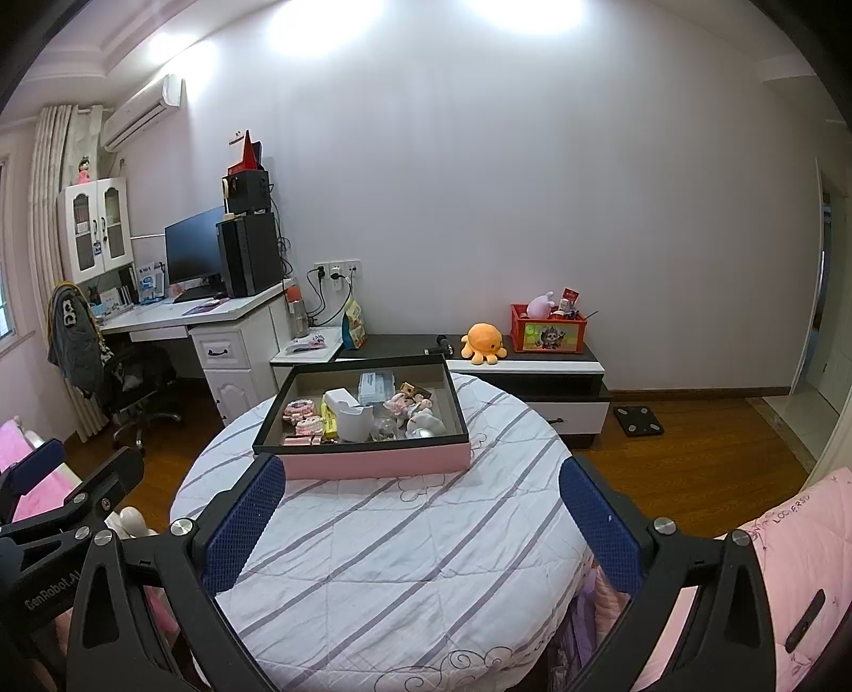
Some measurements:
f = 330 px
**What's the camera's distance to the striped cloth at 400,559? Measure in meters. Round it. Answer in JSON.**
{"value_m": 0.29}

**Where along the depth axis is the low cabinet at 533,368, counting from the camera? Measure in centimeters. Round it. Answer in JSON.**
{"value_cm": 128}

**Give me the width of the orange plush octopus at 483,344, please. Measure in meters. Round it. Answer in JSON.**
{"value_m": 0.16}

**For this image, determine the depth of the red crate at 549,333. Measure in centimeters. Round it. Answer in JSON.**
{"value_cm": 136}

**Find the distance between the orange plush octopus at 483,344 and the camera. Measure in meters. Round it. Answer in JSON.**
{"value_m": 1.33}

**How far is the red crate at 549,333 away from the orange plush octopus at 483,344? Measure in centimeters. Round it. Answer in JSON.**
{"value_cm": 31}

